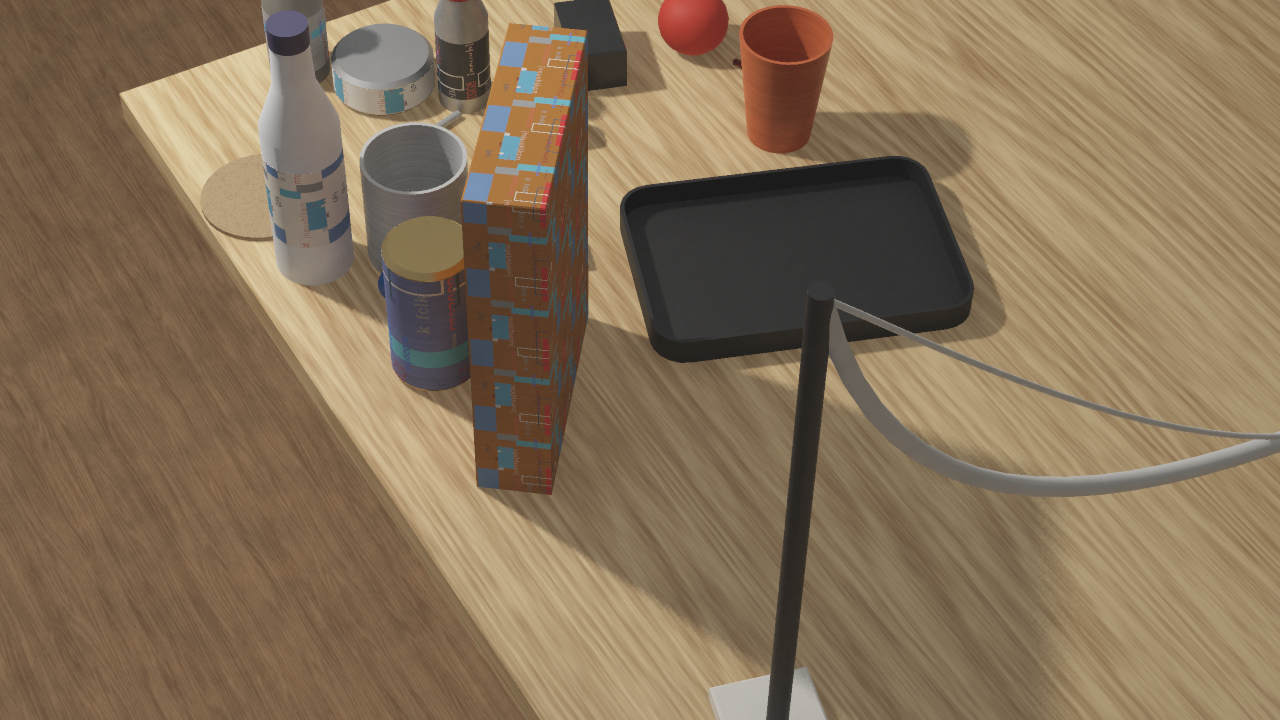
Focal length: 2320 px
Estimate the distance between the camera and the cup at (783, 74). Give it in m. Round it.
1.8 metres
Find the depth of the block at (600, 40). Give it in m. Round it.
1.9 metres
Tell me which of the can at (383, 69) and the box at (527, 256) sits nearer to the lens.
the box
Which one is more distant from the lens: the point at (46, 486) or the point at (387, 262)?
the point at (46, 486)
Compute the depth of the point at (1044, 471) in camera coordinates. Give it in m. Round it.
1.7 metres
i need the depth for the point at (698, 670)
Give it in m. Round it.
1.5 metres
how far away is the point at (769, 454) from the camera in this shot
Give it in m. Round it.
1.7 metres
